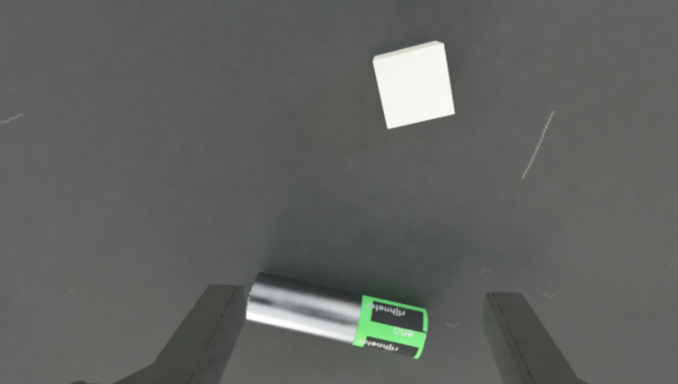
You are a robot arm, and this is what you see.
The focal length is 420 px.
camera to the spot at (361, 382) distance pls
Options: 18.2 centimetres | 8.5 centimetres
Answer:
18.2 centimetres
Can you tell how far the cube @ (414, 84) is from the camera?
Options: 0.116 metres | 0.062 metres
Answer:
0.116 metres
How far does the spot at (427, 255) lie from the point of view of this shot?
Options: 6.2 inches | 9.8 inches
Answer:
6.2 inches
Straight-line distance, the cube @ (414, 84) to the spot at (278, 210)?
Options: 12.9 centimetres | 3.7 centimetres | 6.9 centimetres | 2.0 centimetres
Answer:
6.9 centimetres
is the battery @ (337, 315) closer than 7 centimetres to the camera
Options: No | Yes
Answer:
No
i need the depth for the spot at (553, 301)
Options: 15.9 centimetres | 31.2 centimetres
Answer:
15.9 centimetres
